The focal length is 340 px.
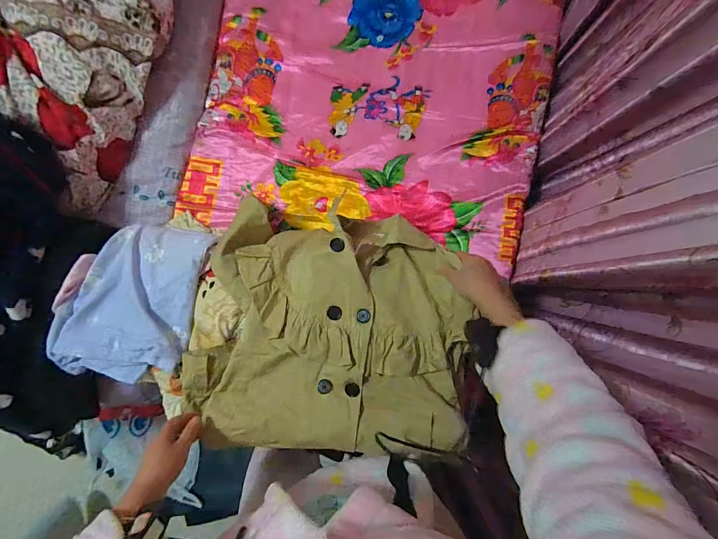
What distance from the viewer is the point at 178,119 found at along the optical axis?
2.619ft

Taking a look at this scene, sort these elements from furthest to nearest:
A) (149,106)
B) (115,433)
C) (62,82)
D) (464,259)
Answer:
1. (115,433)
2. (149,106)
3. (62,82)
4. (464,259)

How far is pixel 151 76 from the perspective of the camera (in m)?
0.755

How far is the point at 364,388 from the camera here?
1.906ft

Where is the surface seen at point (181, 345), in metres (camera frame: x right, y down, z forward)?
(-0.334, 0.143, 0.641)

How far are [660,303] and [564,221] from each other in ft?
0.652

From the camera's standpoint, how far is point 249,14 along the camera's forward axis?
31.96 inches

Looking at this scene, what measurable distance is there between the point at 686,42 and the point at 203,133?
0.869m

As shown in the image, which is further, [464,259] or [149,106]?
[149,106]

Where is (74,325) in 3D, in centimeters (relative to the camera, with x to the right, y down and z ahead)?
(-53.3, 10.5, 64.0)

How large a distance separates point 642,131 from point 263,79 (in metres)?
0.786

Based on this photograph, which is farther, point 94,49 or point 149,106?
point 149,106

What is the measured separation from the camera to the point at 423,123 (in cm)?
80.8

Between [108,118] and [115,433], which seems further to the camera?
[115,433]

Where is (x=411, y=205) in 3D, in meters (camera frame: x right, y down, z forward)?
(0.126, -0.153, 0.820)

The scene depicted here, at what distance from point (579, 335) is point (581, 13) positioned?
70.5 centimetres

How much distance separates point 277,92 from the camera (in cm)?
81.4

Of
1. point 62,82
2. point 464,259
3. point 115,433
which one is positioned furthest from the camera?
point 115,433

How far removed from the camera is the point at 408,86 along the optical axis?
0.818m

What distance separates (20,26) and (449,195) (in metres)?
0.897

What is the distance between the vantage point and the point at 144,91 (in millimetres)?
743

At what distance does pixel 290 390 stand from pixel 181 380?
21.0 cm

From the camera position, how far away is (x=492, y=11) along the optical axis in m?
0.833
